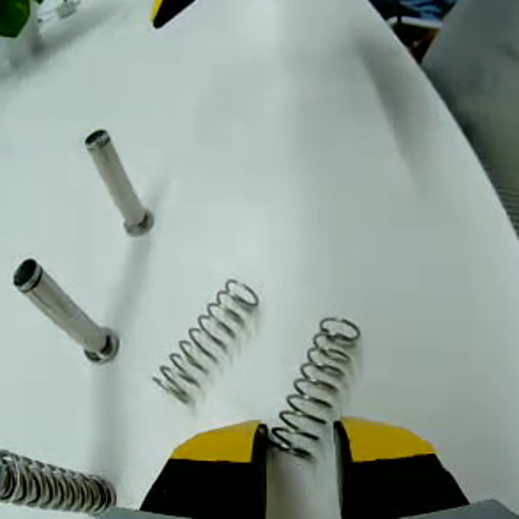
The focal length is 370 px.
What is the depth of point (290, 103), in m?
0.251
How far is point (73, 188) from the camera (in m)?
0.214
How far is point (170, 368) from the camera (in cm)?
13.9
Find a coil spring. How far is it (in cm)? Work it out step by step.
Pixel: (323, 373)
Opposite edges: (298, 377), (337, 395)
Size in the image = √((337 - 298)² + (395 - 377)²) = 43 px
Real size ≈ 1.6 cm
Depth = focal length × real size / size in the image = 370 × 1.6 / 43 = 13.8 cm
